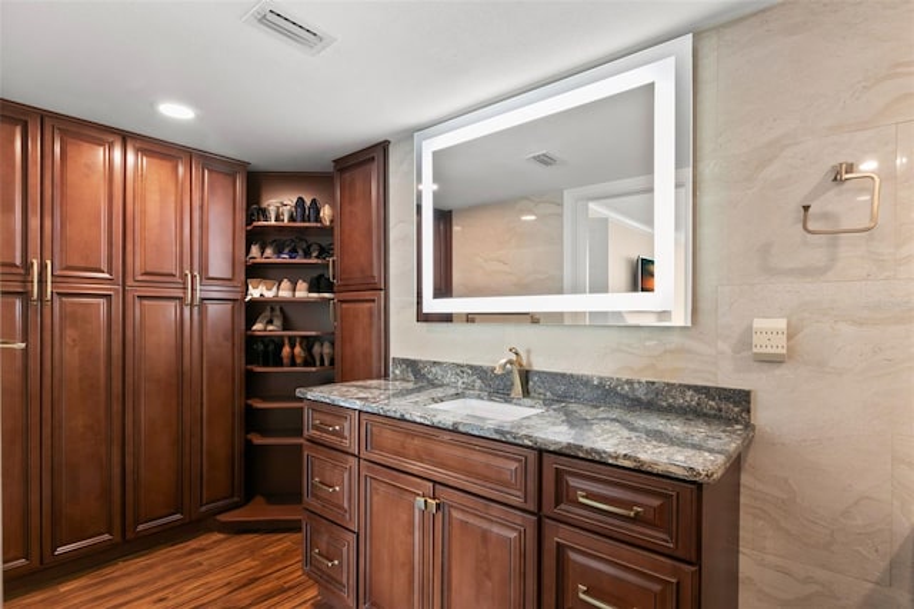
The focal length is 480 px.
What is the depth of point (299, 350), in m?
3.170
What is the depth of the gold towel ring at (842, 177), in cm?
134.3
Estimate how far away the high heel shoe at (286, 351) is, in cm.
316.0
